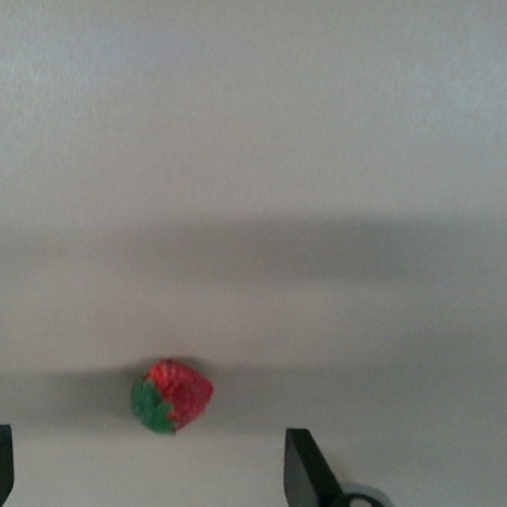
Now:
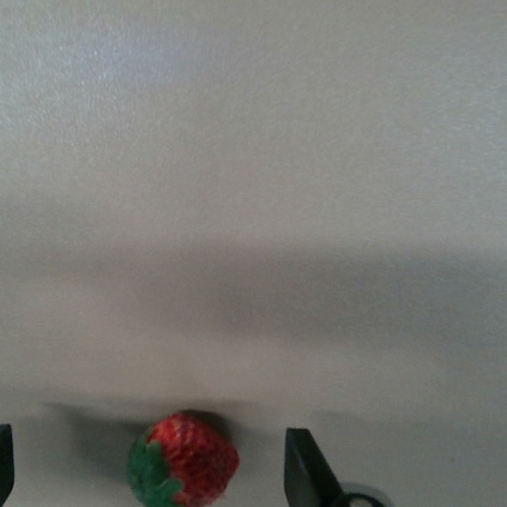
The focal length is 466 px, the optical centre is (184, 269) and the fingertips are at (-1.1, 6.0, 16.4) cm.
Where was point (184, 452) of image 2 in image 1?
[171, 384]
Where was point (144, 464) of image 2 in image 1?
[143, 396]
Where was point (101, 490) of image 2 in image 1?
[108, 422]
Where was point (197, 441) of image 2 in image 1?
[180, 376]
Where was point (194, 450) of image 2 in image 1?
[179, 381]
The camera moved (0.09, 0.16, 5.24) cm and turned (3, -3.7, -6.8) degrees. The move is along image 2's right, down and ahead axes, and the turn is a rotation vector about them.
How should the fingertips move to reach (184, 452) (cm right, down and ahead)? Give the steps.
Same point in image 1: (171, 384)
Lens distortion: small
Without the rotation = (171, 384) rotated by (-3, 3.7, 6.8) degrees = (186, 410)
Disparity in y = 410 - 452 = -42 px
Pixels from centre = 410 - 269 = 141 px
Depth = (focal length * move down - pixels from centre * move ahead) / disparity = (466 * 0.16 - 141 * 5.24) / (-42) = (74.56 - 738.84) / (-42) = -664.28 / (-42) = 15.8 cm
Right of the camera = (x - centre x) * depth / focal length = (184 - 184) * 15.8 / 466 = 0.0 cm
Down from the camera = (y - centre y) * depth / focal length = (452 - 269) * 15.8 / 466 = 6.2 cm
From the fingertips = (right, down, depth) - fingertips = (0.0, 6.2, 15.8) - (-1.1, 6.0, 16.4) = (1.1, 0.2, -0.6) cm
Between the fingers? yes
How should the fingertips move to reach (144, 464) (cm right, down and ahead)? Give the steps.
Same point in image 1: (143, 396)
Lens distortion: small
Without the rotation = (143, 396) rotated by (-3, 3.7, 6.8) degrees = (156, 418)
Disparity in y = 418 - 464 = -46 px
Pixels from centre = 418 - 269 = 149 px
Depth = (focal length * move down - pixels from centre * move ahead) / disparity = (466 * 0.16 - 149 * 5.24) / (-46) = (74.56 - 780.76) / (-46) = -706.2 / (-46) = 15.4 cm
Right of the camera = (x - centre x) * depth / focal length = (144 - 184) * 15.4 / 466 = -1.3 cm
Down from the camera = (y - centre y) * depth / focal length = (464 - 269) * 15.4 / 466 = 6.4 cm
From the fingertips = (right, down, depth) - fingertips = (-1.3, 6.4, 15.4) - (-1.1, 6.0, 16.4) = (-0.2, 0.4, -1.0) cm
Between the fingers? yes
